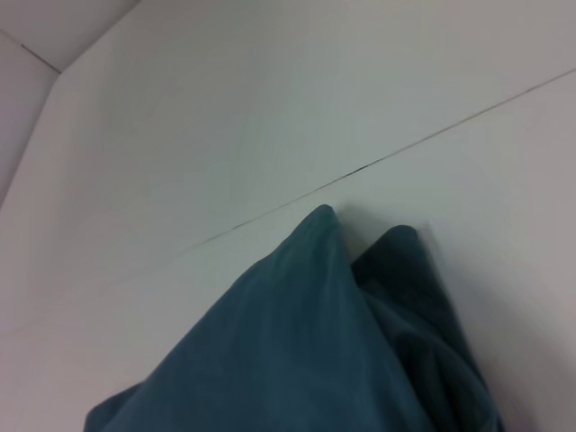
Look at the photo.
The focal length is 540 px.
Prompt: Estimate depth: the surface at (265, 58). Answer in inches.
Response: 21.7 in

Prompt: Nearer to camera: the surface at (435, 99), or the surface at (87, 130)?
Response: The surface at (435, 99)

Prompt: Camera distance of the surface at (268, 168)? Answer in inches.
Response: 17.7 in

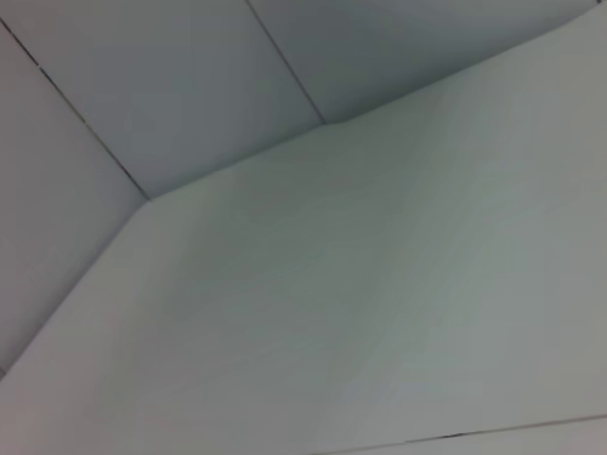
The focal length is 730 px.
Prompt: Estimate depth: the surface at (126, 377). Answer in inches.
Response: 31.3 in

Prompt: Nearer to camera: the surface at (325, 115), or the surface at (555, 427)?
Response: The surface at (555, 427)

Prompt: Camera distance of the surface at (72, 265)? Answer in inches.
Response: 46.0 in

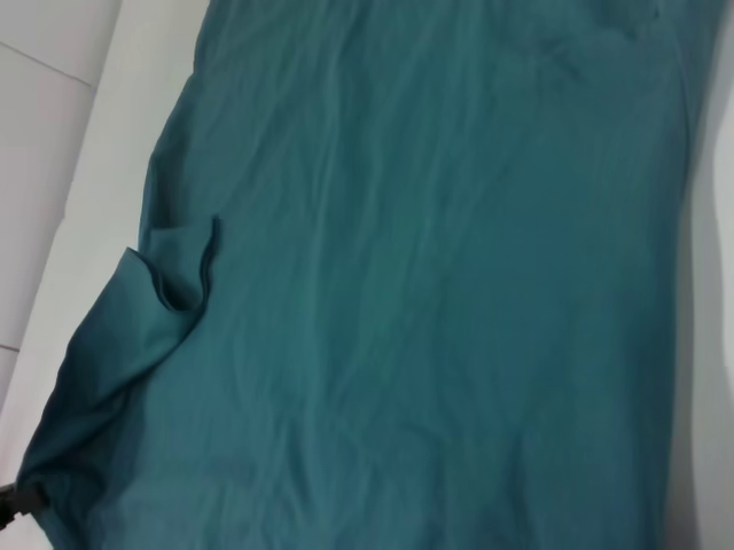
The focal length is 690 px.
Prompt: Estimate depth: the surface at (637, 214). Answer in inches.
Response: 11.7 in

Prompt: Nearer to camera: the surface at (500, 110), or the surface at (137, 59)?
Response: The surface at (500, 110)

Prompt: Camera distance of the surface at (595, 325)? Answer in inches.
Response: 11.6 in

